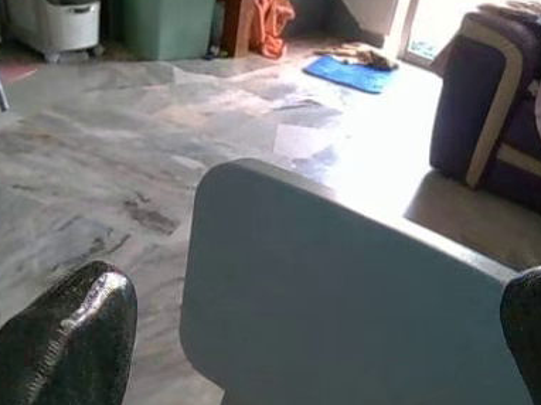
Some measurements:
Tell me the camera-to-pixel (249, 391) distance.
44.8 centimetres
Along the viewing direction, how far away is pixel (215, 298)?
44.6 centimetres
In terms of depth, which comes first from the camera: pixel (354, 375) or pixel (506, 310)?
pixel (506, 310)
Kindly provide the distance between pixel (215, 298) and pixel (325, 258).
10.3 centimetres
